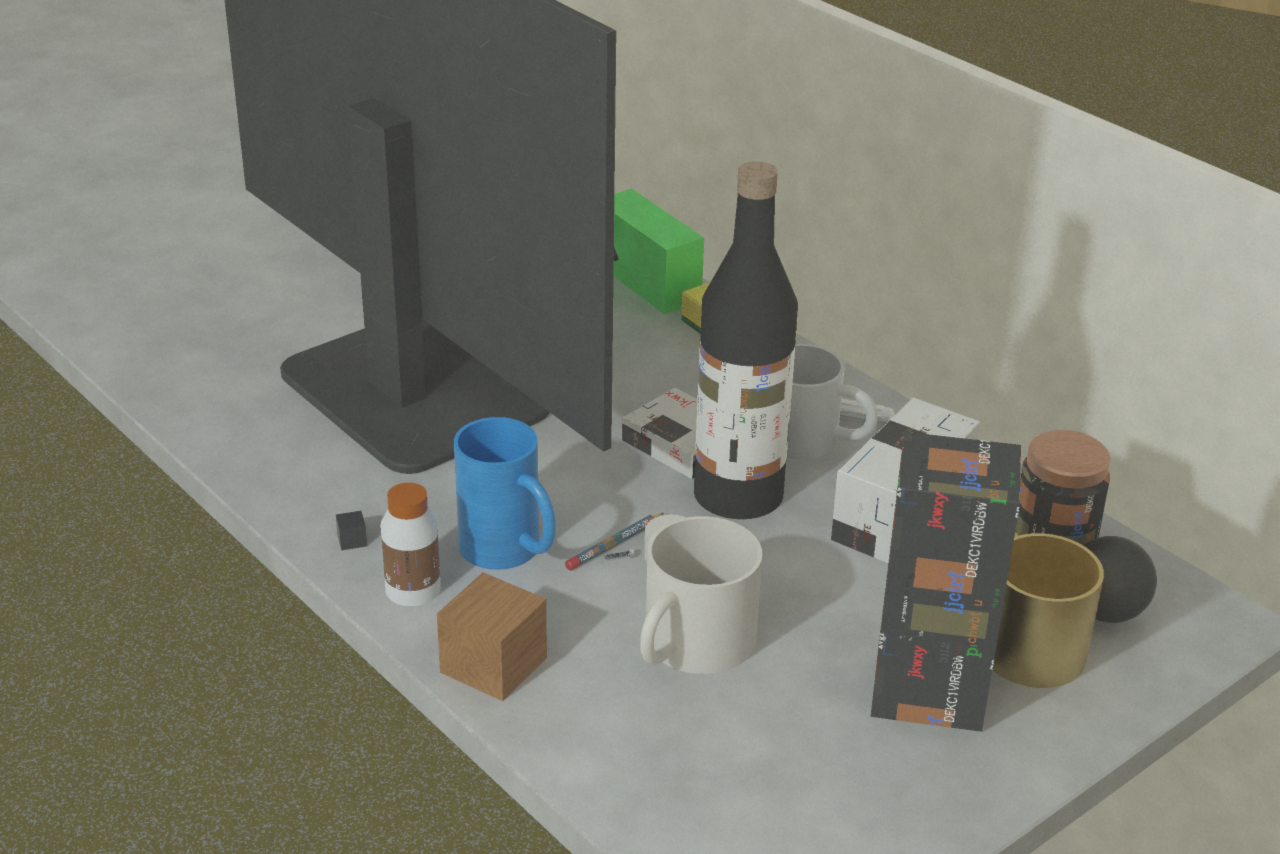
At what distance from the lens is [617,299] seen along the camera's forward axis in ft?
6.018

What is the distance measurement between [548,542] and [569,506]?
0.113 meters

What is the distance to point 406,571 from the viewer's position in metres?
1.423

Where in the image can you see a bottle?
(410, 546)

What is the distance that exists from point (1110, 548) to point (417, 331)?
615mm

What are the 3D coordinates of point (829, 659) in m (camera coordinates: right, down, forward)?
(0.142, 0.175, 1.400)

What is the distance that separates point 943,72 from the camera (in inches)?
78.67

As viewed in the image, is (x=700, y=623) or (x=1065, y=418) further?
(x=1065, y=418)

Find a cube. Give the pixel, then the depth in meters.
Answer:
(351, 530), 1.490 meters

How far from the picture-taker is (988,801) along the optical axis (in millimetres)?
1282

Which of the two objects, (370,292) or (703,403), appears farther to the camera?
(370,292)

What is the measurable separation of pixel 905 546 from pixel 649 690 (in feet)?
0.766

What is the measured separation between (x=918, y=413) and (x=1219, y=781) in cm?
76.6

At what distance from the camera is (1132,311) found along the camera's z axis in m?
1.914

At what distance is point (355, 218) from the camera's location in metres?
1.653

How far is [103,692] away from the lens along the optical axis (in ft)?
8.480

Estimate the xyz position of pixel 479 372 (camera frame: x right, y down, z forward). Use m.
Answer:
(-0.147, -0.050, 1.702)

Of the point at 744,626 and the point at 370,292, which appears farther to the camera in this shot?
the point at 370,292

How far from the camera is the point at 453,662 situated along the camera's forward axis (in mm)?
1365
